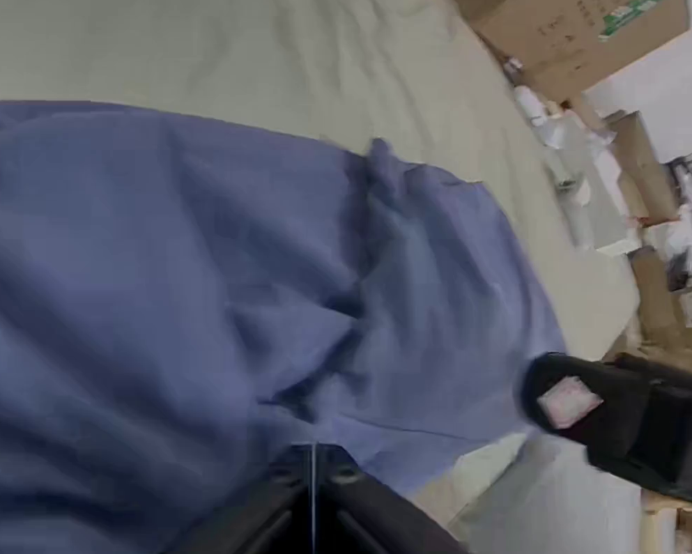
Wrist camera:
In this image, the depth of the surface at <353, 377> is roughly 14 cm.
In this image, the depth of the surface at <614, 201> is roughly 63 cm.
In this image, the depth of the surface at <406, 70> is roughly 32 cm.
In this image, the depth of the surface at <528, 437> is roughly 27 cm.
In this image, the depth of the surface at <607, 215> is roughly 62 cm.
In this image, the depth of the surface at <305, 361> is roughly 14 cm.
